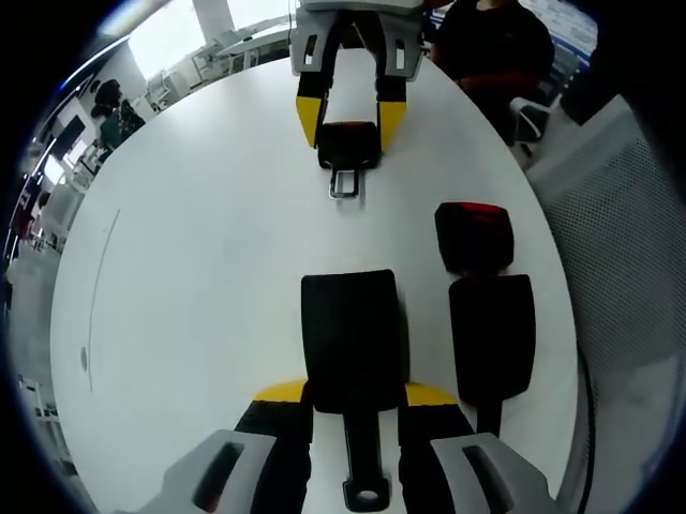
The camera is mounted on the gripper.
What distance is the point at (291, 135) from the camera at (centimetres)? About 20.7 centimetres.
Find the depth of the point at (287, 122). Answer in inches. About 8.6 inches.
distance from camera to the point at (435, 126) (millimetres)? About 203 millimetres.
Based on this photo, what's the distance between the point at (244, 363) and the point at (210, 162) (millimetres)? About 226 millimetres.
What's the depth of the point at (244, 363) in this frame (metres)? About 0.133 metres.
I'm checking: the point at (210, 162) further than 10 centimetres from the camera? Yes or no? Yes.
